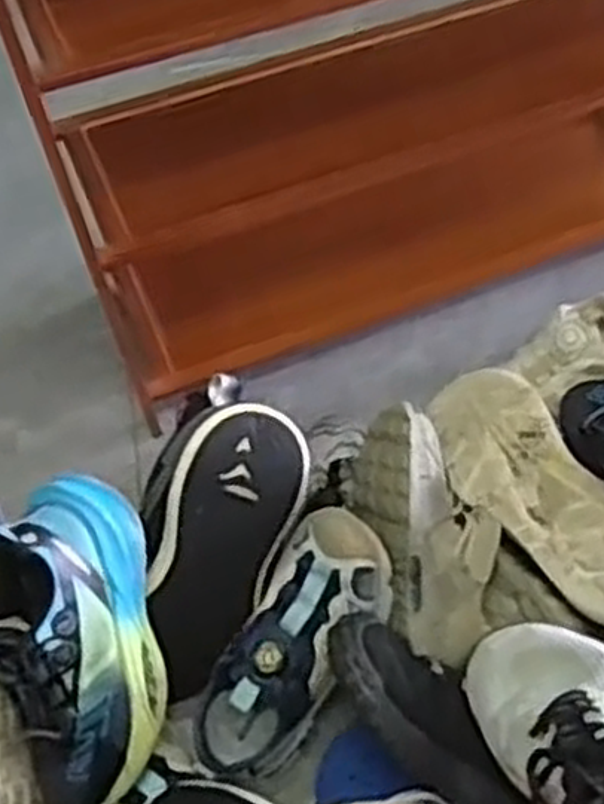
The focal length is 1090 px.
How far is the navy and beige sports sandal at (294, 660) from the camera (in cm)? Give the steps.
Endpoints: (365, 522), (216, 775)
True size ≈ 22.5 cm
Size in the image = √((365 − 216)² + (775 − 522)²) = 294 px
Distance = focal length × true size ÷ size in the image = 1090 × 22.5 ÷ 294 = 83.4 cm
